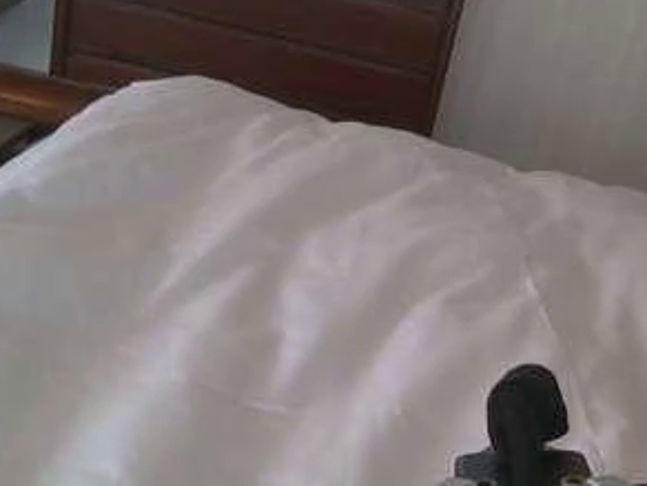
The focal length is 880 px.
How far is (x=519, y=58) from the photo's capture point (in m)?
3.159

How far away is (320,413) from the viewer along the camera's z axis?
53.8cm

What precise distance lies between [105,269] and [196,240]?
107mm

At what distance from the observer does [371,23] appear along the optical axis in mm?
2657

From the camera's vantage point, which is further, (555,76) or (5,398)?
(555,76)

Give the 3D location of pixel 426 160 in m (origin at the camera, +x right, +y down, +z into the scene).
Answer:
(0.131, -0.103, 1.105)

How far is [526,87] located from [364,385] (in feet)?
9.189

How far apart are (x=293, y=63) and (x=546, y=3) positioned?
1.012 metres

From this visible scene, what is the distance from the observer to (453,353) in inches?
24.90

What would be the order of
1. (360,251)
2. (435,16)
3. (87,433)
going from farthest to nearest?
(435,16) → (360,251) → (87,433)

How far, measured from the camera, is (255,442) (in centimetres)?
49.8

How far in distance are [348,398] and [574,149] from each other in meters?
2.905

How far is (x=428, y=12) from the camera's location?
2636 millimetres

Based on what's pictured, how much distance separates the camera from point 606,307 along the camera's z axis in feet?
2.603

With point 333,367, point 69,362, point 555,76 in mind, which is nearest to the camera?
point 69,362

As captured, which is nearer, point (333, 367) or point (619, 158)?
point (333, 367)

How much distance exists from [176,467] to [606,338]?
0.407m

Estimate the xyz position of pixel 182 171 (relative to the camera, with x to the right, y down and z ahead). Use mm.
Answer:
(-134, -69, 891)

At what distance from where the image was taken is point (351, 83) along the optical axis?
2.719 meters

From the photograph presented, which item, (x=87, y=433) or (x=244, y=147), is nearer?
(x=87, y=433)

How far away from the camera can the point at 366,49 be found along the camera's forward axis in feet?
8.802

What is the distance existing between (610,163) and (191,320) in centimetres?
293.8

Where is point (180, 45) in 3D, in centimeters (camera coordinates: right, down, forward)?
(-41.3, -58.3, 270.9)
